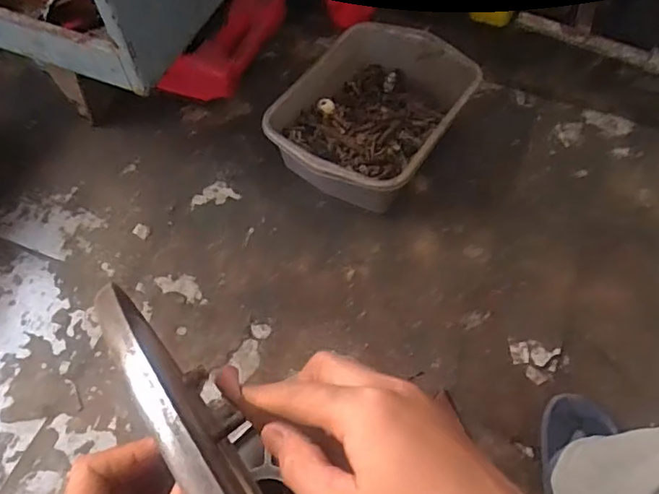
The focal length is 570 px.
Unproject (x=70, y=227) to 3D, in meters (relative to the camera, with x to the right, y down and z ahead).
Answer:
(-0.435, -0.033, 0.959)

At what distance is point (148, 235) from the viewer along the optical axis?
95.0cm

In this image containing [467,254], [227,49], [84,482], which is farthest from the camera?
[227,49]

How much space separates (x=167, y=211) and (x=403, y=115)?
43.5cm

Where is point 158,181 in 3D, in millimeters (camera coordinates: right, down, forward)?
(-299, -115, 1002)

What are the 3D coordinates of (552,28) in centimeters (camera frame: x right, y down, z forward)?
(37.4, -36.7, 95.9)

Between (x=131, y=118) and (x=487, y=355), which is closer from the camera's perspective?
(x=487, y=355)

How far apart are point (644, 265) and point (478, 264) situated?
0.844 feet

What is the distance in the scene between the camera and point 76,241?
0.949 m

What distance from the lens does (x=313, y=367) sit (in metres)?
0.276

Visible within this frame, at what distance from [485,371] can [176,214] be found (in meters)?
0.559

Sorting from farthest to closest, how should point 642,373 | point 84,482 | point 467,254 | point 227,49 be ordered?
point 227,49 > point 467,254 > point 642,373 > point 84,482

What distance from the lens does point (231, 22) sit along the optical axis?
3.300 ft

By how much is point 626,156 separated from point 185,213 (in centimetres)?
77.2

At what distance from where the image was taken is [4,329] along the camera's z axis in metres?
0.868

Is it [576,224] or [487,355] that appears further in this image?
[576,224]

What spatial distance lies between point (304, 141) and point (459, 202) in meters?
0.277

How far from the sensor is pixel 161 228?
956 mm

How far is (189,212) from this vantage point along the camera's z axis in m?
0.974

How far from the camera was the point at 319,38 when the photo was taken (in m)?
1.131

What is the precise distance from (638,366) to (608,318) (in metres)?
0.080

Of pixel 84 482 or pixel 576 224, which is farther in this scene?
pixel 576 224

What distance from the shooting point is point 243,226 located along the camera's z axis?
3.120 feet
